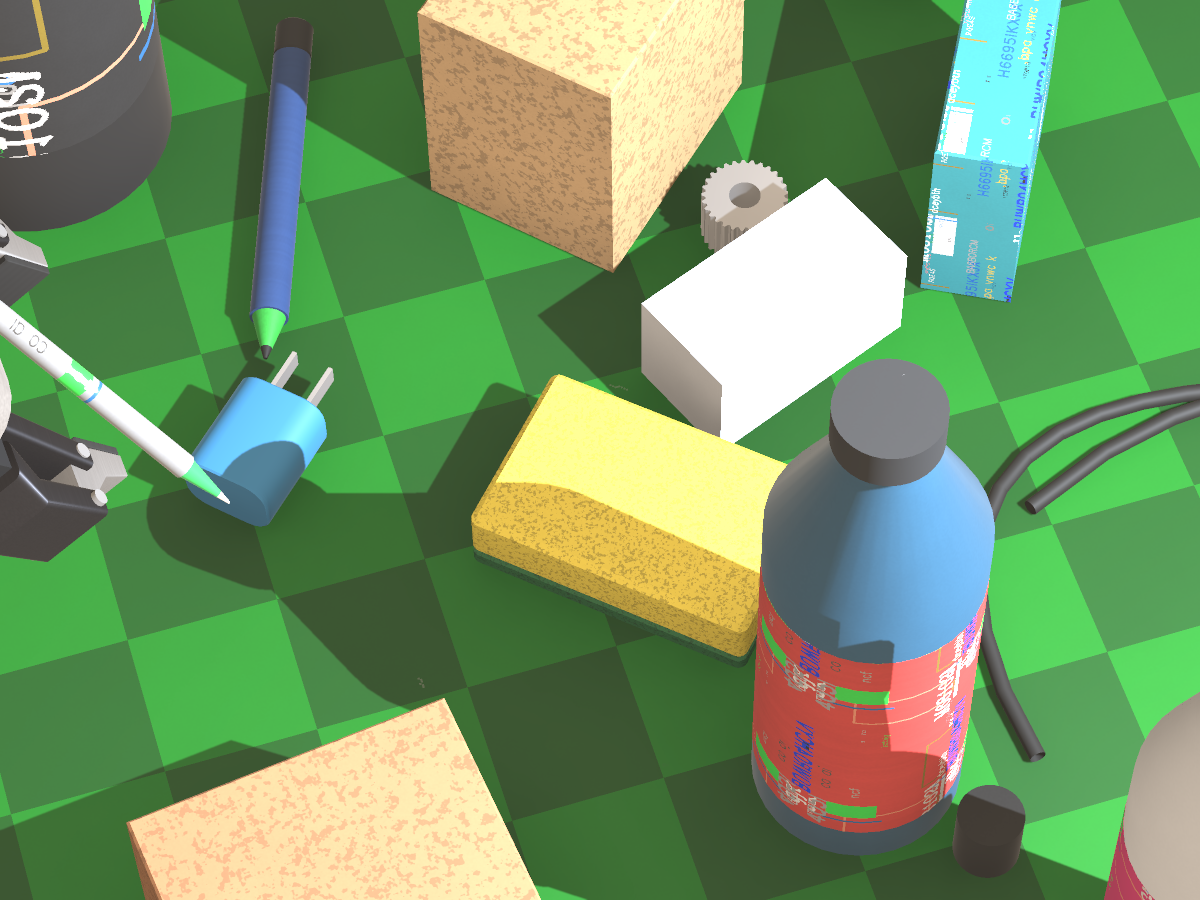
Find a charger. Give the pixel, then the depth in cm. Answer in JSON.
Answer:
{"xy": [261, 445], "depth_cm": 119.4}

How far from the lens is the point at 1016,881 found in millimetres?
1141

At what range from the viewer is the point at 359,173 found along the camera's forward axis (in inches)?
50.20

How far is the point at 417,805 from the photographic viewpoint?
3.543 feet

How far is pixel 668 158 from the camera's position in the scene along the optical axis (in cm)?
125.4

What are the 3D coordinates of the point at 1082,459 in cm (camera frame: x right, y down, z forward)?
(14.7, 0.3, 121.1)

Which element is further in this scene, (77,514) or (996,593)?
(996,593)

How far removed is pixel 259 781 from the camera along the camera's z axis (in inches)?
42.68

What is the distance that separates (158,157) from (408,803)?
289 millimetres

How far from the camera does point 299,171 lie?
126.6 centimetres

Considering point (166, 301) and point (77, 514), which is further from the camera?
point (166, 301)

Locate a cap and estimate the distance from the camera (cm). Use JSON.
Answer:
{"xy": [988, 831], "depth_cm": 112.6}

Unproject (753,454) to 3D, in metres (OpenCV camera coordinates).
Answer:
(0.046, 0.001, 1.189)

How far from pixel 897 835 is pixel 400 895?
6.19 inches

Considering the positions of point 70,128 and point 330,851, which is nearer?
point 330,851

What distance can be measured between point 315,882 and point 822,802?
15.0cm

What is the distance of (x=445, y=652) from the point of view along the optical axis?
1.182 meters

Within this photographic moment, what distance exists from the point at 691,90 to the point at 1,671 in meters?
0.281

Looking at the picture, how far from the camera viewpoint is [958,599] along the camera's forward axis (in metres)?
1.035
